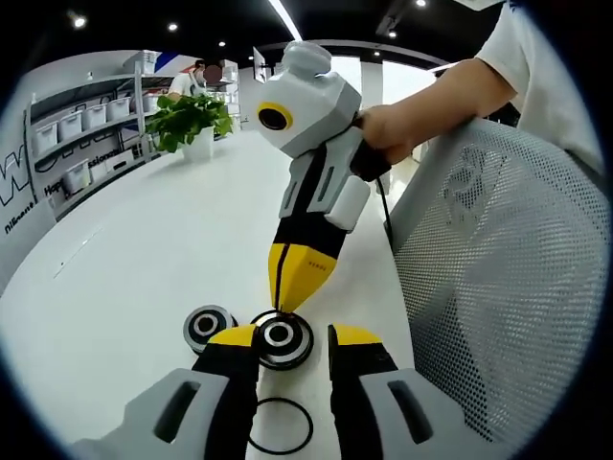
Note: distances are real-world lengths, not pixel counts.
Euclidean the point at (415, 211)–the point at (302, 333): 19.8 centimetres
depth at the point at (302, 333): 12.7 centimetres
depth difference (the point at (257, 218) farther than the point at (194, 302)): 12.6 centimetres
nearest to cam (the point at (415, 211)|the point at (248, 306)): The point at (248, 306)
